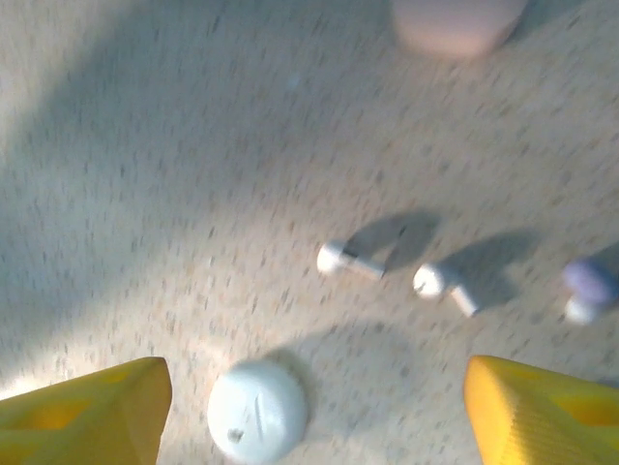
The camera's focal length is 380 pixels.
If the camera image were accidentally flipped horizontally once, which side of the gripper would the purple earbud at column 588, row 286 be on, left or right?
left
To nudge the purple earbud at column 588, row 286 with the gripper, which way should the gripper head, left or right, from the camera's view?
right
